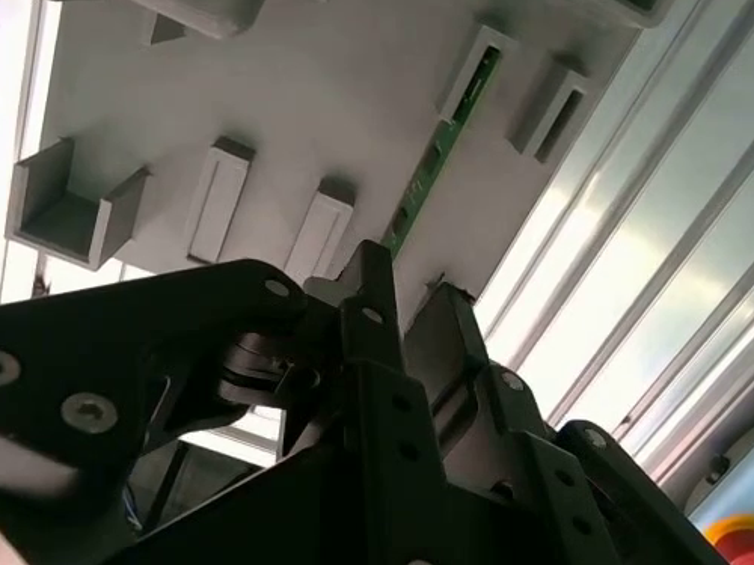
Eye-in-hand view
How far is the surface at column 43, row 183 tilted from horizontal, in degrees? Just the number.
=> 87
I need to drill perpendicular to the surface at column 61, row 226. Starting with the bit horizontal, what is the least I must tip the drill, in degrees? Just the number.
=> 6
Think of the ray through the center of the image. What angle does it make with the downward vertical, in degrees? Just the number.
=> 27
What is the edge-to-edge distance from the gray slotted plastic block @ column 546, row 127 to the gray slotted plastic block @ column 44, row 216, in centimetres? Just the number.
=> 15.1
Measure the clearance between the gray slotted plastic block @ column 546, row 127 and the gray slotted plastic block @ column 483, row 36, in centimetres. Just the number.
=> 2.1
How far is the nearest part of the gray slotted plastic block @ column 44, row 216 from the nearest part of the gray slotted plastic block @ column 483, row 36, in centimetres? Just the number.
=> 12.3
